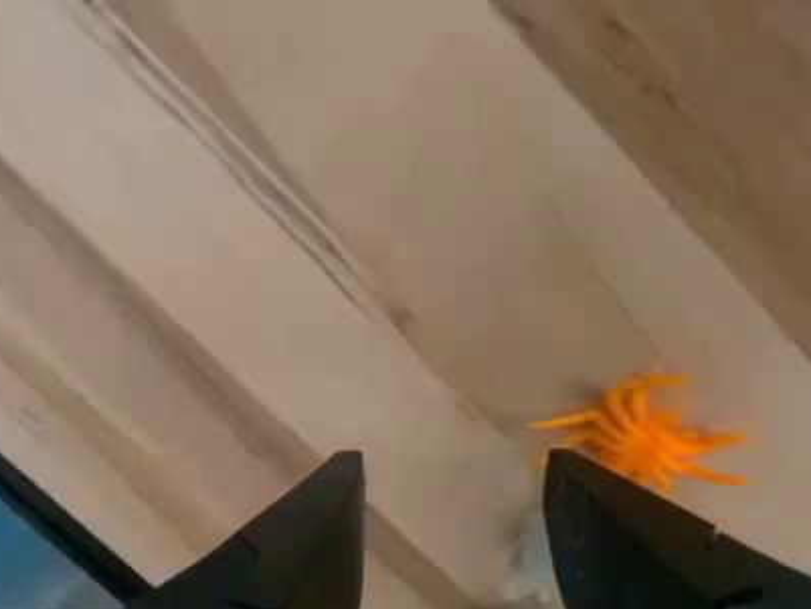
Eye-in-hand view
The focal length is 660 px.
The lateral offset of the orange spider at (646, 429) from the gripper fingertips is 3.1cm to the right.
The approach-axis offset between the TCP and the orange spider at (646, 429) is 0.5cm.
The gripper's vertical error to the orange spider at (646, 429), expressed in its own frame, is 0.6cm up.
